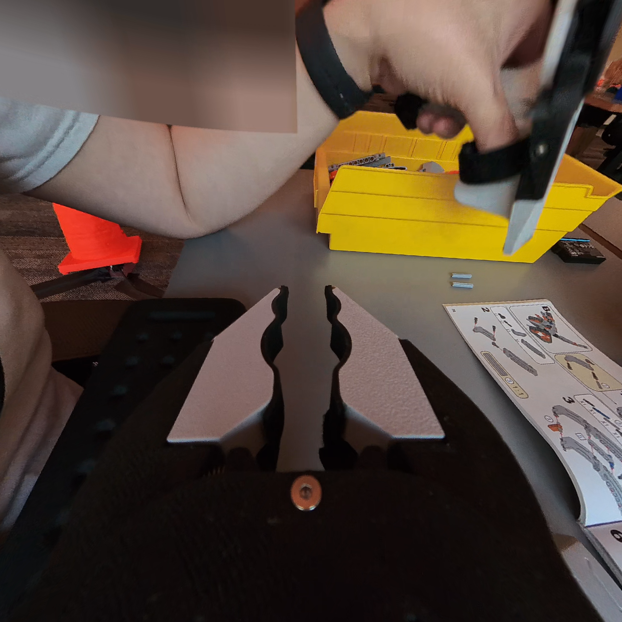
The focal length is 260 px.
Seen from the camera, the point at (x=247, y=326) lies at a depth of 0.102 meters.
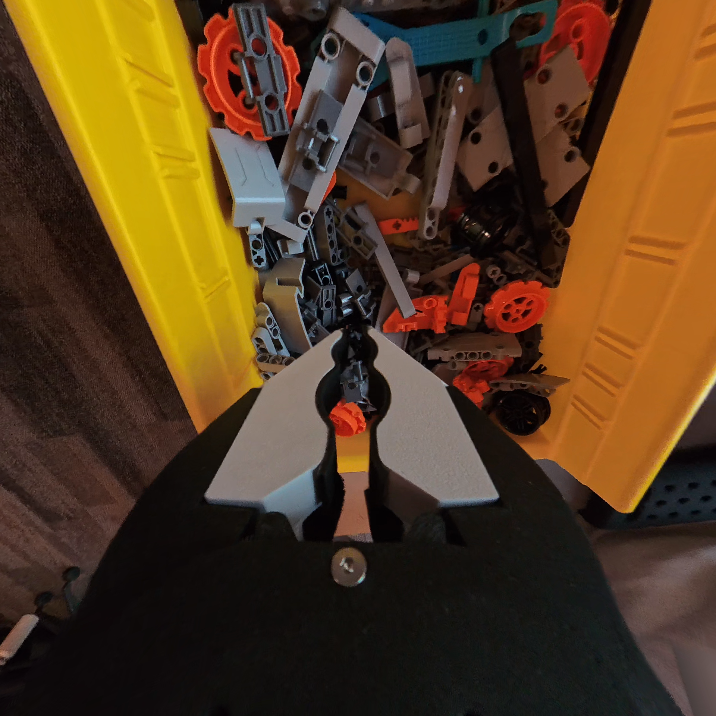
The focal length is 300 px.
Seen from the camera, the point at (x=150, y=248) lies at a depth of 0.100 meters.
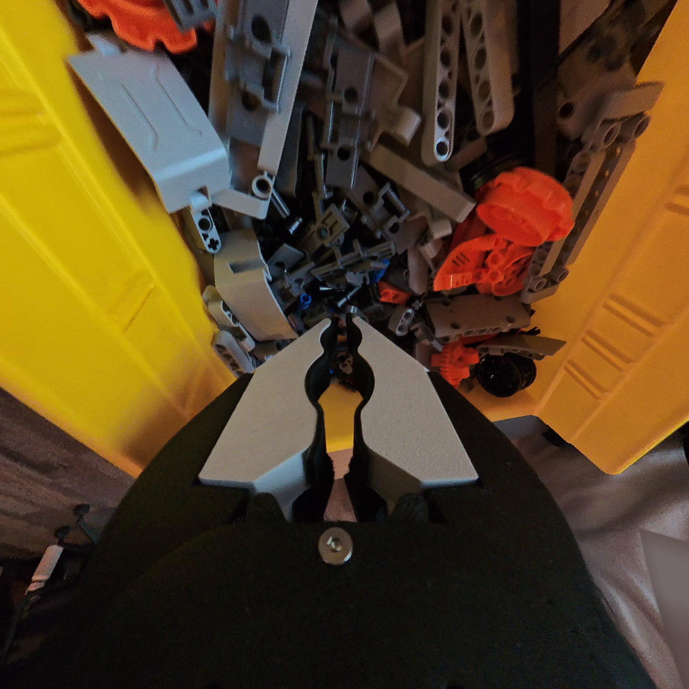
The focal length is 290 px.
Seen from the camera, the point at (x=618, y=51) lies at a depth of 0.094 meters.
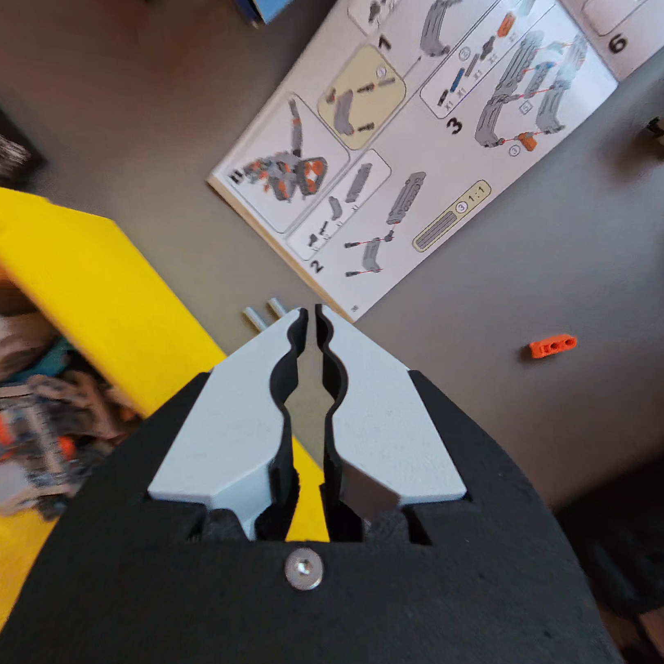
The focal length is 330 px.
Seen from the camera, the point at (x=396, y=130) lies at a depth of 0.180 meters.
